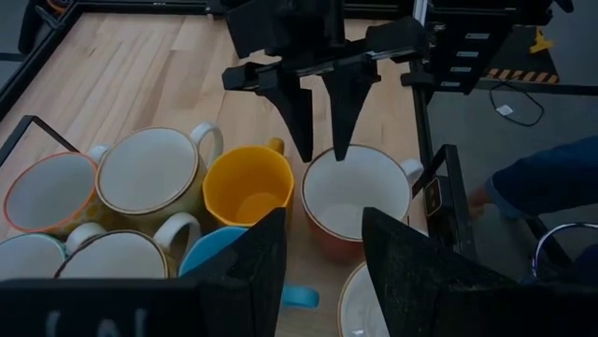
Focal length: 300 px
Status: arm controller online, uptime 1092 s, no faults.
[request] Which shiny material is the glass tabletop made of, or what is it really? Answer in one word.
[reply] Wood
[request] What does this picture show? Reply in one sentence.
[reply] Black robot grippers are positioned over a group of colorful mugs on a wooden tabletop.
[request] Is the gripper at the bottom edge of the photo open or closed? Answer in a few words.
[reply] It is open.
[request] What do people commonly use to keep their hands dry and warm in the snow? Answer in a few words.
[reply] Waterproof gloves or mittens
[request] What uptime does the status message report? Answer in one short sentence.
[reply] The reported uptime is 1092 s.
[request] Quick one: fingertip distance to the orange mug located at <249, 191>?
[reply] 0.269 m
